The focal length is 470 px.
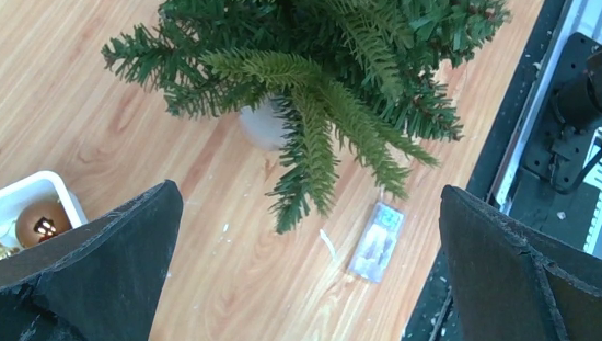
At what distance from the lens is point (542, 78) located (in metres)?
0.567

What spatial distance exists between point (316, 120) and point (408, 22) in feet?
0.184

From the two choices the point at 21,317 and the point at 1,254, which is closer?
the point at 21,317

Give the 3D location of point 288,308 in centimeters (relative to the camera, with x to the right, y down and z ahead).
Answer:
(-1.2, 13.7, 48.3)

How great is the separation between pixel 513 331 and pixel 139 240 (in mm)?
86

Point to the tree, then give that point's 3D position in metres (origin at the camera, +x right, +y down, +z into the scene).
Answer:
[310, 14], at (0.004, -0.065, 0.193)

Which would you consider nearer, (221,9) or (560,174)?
(221,9)

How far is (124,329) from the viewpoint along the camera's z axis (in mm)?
110

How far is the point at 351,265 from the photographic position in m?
0.488

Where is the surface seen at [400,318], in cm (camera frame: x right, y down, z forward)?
(10.3, 15.2, 49.7)

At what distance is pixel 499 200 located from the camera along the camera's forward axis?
534 millimetres

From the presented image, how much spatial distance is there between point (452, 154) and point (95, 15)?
422 mm

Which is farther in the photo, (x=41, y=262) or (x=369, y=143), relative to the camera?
(x=369, y=143)

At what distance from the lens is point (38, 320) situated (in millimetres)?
75

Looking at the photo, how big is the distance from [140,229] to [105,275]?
0.81 inches

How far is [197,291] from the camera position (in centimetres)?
47.3

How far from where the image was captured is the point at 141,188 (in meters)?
0.482

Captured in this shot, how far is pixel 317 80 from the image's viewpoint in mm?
205
